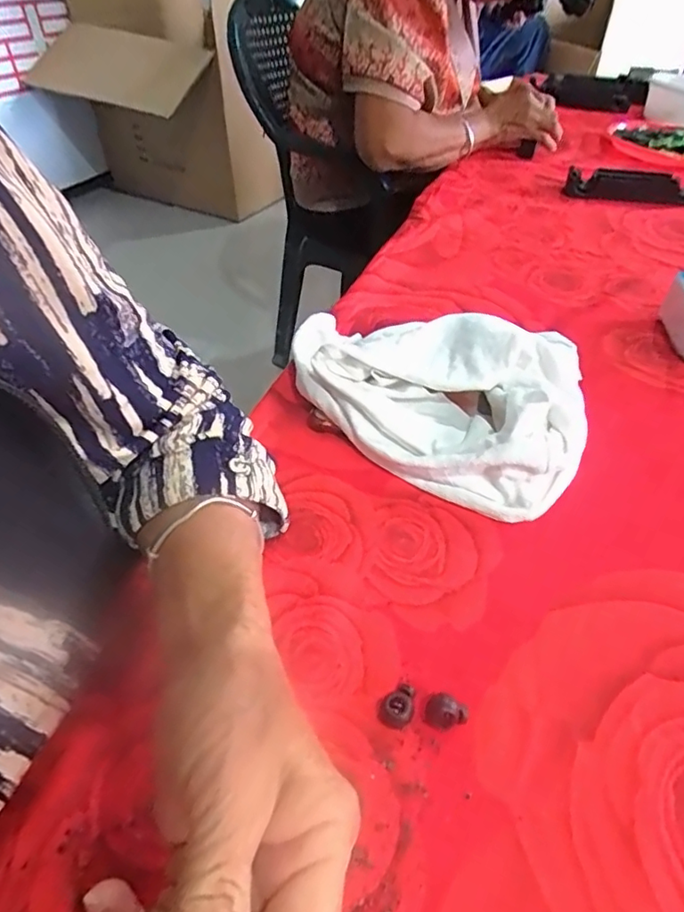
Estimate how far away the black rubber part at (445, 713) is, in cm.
26.3
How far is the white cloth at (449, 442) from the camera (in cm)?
42.0
